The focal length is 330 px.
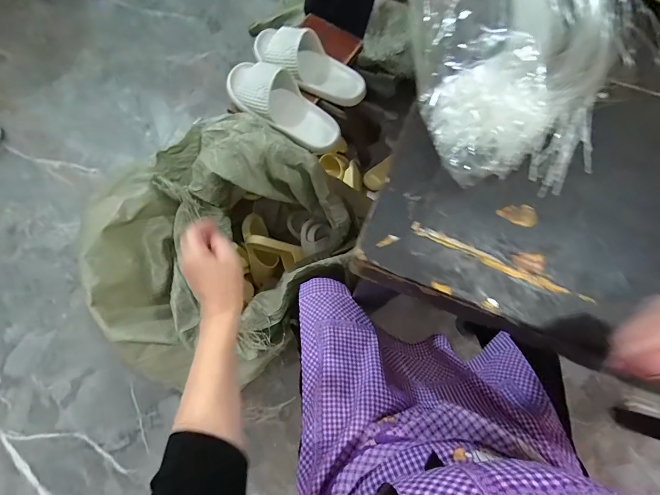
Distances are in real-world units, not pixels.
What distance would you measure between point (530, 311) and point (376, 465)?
273 mm

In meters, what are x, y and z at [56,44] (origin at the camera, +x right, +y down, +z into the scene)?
(-1.453, -1.076, 1.761)

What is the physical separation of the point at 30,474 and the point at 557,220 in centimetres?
154.5

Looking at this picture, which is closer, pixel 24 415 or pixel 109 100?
pixel 24 415

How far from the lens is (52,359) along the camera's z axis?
1.144m

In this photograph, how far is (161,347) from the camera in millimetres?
705

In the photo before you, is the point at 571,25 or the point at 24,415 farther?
the point at 24,415

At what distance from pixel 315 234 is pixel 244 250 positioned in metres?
0.288

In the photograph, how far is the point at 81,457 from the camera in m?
1.026

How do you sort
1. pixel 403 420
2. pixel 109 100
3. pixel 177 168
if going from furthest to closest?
pixel 109 100
pixel 177 168
pixel 403 420

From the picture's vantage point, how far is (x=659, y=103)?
331mm

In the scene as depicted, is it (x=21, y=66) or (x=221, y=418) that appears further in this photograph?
(x=21, y=66)

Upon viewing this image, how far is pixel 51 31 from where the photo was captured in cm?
172.9

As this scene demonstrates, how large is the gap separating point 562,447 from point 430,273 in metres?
0.441

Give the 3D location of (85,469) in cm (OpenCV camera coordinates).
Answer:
(-74.5, 67.7, 101.0)

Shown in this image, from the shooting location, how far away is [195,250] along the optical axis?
378 mm

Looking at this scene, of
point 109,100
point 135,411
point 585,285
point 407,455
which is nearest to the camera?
point 585,285

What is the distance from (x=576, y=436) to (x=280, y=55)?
1.403 metres

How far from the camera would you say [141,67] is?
1.545 m

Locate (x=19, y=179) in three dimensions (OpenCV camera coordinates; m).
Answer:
(-1.222, -0.269, 1.306)

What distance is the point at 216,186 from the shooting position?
683mm

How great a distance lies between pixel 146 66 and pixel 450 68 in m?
1.728

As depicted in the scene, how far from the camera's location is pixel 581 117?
11.33 inches
